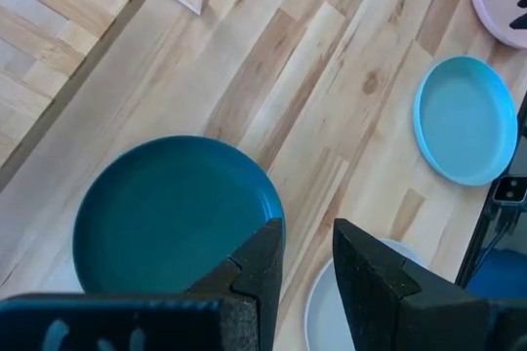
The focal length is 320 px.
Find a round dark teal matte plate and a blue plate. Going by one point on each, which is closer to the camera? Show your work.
Round dark teal matte plate: at (178, 203), depth ≈ 32.8 cm
Blue plate: at (464, 107), depth ≈ 47.0 cm
Depths: 32.8 < 47.0
Answer: round dark teal matte plate
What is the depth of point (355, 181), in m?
0.406
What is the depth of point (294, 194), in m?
0.378
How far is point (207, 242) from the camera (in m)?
0.336
